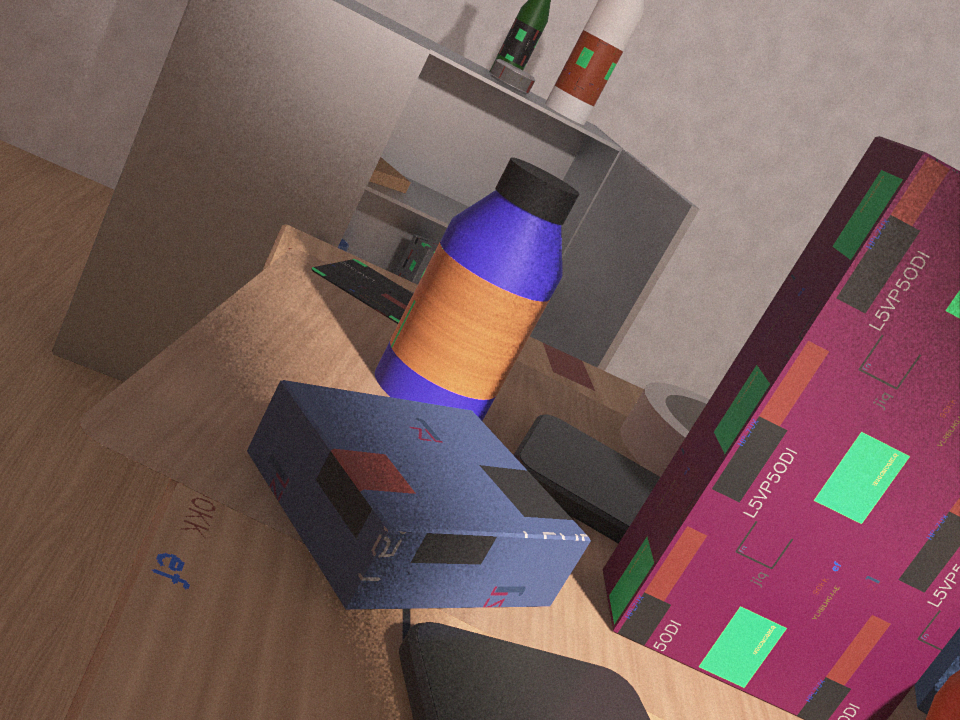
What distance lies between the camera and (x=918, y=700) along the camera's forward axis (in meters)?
0.39

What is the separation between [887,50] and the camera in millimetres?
3033

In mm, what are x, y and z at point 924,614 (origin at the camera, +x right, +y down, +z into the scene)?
(138, 79, 318)

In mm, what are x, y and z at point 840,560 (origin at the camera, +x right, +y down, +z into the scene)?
(110, 61, 312)

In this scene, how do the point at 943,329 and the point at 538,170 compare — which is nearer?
the point at 943,329

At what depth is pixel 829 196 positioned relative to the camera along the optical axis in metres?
3.19

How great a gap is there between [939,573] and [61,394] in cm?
178.5

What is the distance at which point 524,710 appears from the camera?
251 millimetres

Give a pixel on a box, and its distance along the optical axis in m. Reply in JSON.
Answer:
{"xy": [412, 502], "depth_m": 0.275}

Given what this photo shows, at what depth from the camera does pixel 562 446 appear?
1.390 feet

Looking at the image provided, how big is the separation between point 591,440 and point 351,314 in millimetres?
123

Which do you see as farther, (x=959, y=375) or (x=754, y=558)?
(x=754, y=558)

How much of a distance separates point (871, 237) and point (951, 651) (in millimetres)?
190

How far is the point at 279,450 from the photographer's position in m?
0.30

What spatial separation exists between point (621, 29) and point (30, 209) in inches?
60.02

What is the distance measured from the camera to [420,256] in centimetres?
207.8

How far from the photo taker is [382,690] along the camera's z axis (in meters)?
0.24

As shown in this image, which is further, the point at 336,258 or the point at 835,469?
the point at 336,258
